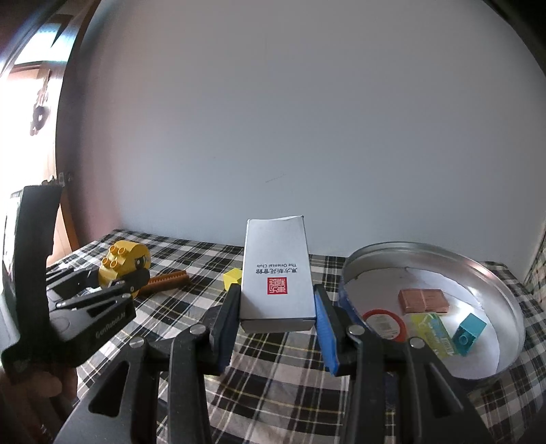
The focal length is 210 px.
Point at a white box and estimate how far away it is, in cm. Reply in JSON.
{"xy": [277, 299], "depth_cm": 10.7}
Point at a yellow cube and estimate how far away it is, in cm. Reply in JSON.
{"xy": [234, 276], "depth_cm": 28.0}
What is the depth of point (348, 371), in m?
0.06
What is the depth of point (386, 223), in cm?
35.3
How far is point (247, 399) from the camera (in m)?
0.14
